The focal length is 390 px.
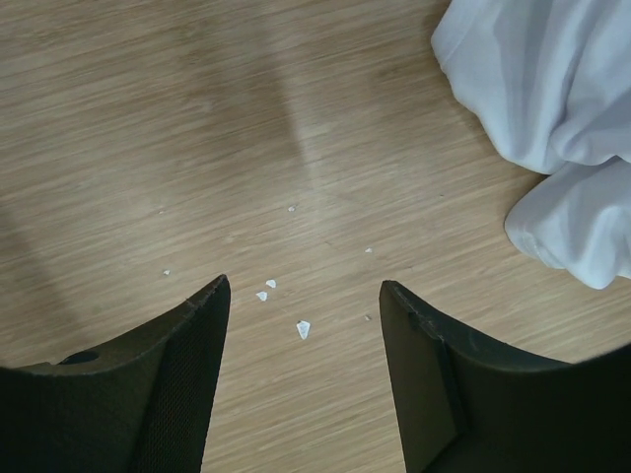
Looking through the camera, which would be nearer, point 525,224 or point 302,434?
point 525,224

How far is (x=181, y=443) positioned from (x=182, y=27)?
16.9 cm

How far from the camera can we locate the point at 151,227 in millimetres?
211

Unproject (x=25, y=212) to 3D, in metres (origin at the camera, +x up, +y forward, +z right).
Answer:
(0.013, 0.192, -0.146)

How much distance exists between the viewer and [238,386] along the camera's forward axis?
0.907 ft

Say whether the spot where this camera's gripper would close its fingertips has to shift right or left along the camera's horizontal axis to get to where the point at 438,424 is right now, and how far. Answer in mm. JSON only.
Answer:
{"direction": "right", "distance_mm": 30}

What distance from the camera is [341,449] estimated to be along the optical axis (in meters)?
0.34

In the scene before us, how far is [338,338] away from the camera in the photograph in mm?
278

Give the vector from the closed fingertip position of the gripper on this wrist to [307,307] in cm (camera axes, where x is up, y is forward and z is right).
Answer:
(-2.8, 11.0, -0.3)

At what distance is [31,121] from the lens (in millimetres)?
176

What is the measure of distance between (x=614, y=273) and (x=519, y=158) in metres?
0.10

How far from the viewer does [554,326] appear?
0.33 metres

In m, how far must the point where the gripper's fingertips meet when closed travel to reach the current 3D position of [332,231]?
0.09

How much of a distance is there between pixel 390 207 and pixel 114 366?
0.20 m

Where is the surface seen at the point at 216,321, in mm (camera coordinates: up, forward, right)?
(-27, 127, -33)

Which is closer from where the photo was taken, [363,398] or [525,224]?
[525,224]

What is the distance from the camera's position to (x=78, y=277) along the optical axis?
214mm

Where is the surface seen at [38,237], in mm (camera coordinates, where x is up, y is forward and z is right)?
(0, 199, -145)

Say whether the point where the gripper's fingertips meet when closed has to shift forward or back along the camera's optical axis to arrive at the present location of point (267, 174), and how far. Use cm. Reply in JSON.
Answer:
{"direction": "forward", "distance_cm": 6.4}

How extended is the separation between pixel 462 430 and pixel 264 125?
6.66 inches

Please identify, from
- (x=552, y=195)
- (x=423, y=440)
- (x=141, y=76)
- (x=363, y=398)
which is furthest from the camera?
(x=363, y=398)

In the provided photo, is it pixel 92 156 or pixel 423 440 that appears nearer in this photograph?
pixel 423 440

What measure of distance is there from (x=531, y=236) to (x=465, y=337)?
192 millimetres

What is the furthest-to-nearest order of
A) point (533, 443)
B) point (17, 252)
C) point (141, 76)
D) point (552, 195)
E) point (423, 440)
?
point (552, 195) → point (17, 252) → point (141, 76) → point (423, 440) → point (533, 443)

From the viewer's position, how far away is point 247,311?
0.25 m

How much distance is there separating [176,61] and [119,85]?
0.094 ft

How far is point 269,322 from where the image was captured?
0.846ft
